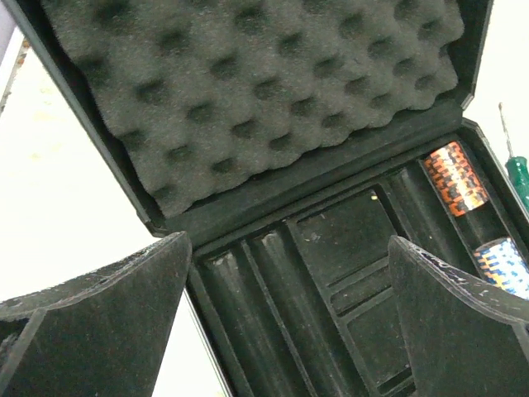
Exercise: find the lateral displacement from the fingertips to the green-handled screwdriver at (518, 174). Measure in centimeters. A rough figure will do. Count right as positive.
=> +24
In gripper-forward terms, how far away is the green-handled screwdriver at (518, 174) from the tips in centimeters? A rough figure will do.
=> 19
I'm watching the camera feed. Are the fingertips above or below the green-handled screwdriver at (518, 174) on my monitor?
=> below
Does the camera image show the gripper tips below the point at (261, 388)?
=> no
